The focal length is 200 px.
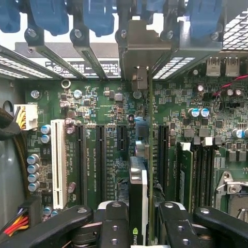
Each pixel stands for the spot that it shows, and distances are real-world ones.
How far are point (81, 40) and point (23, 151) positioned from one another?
149 millimetres

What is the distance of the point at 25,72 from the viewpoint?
15.7 cm

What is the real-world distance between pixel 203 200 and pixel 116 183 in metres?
0.092

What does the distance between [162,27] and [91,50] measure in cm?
3.6

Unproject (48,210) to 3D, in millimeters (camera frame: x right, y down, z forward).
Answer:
(-75, 86, 202)

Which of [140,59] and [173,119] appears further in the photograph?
[173,119]

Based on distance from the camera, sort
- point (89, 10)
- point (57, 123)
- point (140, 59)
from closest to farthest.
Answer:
point (89, 10)
point (140, 59)
point (57, 123)

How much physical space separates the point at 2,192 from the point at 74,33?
156mm

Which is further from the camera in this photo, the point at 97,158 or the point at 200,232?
the point at 97,158

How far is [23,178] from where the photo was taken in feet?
0.668

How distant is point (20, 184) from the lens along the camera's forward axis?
0.667 feet

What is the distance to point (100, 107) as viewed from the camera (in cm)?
20.2

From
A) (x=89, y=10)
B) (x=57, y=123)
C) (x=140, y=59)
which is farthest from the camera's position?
(x=57, y=123)

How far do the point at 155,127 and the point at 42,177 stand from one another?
0.125 metres

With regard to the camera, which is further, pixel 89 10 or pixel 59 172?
pixel 59 172

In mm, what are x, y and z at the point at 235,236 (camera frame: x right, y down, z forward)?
(46, 46, 81)

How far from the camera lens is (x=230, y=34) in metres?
0.128

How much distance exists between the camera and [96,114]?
202mm

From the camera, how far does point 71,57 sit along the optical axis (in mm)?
200

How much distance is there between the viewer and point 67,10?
3.33 inches

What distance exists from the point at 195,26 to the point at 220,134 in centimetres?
14.8

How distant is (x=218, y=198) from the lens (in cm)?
20.7

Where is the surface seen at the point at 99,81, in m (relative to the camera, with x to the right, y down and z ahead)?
(-0.024, -0.042, 0.200)
